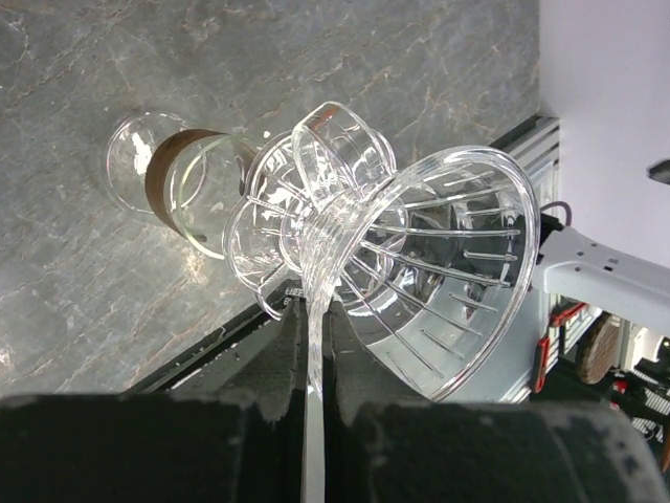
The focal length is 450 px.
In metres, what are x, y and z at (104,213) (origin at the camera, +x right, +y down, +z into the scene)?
(-0.177, -0.029, 0.339)

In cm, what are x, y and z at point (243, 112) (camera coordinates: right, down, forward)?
(-8.0, -12.0, 38.9)

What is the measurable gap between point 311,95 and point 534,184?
47.8 centimetres

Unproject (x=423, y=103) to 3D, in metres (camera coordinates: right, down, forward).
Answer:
(0.103, -0.173, 0.530)

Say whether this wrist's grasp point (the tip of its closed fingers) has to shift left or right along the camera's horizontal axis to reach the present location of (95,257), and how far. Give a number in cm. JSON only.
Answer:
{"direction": "left", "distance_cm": 18.0}

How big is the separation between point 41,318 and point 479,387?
28.80 inches

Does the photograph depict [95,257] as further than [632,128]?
No

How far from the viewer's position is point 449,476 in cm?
3.0

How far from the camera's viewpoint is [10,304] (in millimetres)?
316

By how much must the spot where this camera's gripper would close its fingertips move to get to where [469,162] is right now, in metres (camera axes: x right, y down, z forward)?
(0.051, -0.049, 0.005)

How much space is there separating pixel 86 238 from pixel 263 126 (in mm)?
175

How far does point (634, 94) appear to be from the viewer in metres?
0.643

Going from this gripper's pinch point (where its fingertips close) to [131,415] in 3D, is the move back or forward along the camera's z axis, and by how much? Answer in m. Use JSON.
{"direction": "back", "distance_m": 0.117}

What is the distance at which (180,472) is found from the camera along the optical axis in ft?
0.098

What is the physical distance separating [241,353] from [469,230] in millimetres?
341

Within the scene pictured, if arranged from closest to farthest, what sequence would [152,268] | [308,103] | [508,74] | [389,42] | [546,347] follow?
1. [152,268]
2. [308,103]
3. [389,42]
4. [508,74]
5. [546,347]

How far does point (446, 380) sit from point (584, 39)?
66.7 cm

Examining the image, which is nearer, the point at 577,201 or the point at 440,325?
the point at 440,325

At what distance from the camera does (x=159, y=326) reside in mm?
396

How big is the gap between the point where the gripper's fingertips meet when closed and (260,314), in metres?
0.329

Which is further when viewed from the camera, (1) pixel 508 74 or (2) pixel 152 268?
(1) pixel 508 74

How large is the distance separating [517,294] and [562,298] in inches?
35.34

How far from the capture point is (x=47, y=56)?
0.947 ft

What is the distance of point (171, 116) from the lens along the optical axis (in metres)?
0.351

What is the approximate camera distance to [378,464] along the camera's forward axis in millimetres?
33

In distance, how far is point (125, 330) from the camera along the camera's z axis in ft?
1.237

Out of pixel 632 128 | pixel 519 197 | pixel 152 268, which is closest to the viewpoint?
pixel 519 197
